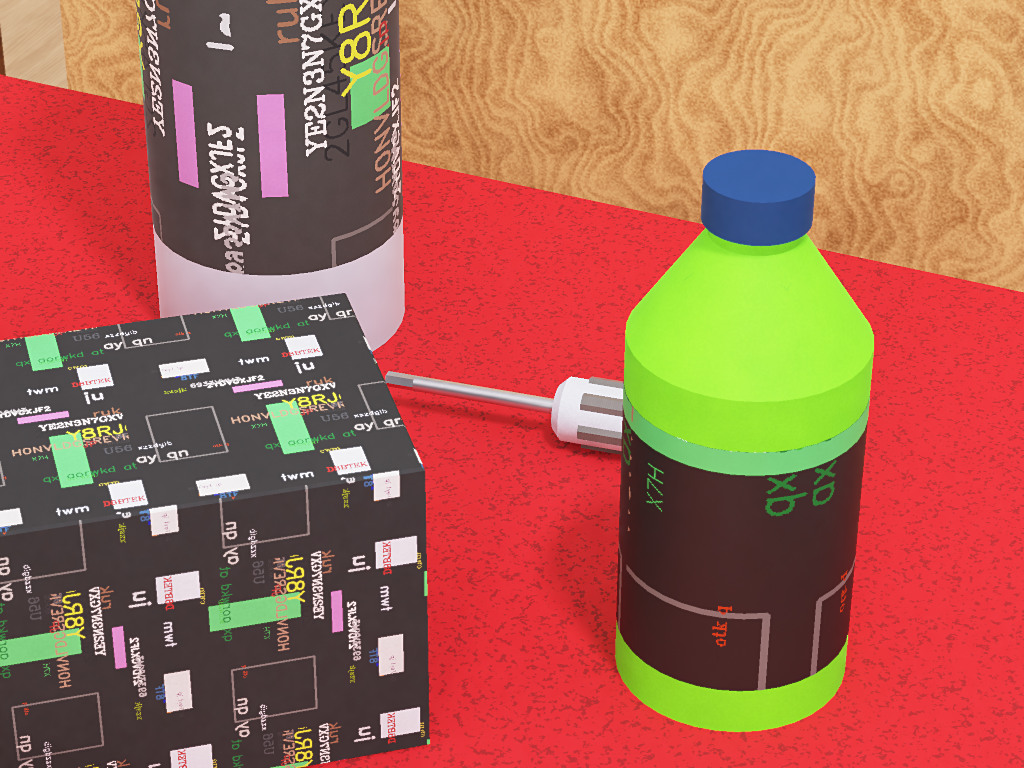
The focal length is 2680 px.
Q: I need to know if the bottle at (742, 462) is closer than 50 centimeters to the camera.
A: No
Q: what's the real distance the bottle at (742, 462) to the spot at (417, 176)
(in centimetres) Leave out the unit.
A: 36.2
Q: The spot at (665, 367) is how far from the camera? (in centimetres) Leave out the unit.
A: 71.9
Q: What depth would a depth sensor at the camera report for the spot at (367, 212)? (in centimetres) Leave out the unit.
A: 91.3
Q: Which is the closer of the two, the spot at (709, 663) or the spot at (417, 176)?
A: spot at (709, 663)
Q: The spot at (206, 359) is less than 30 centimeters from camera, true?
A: No
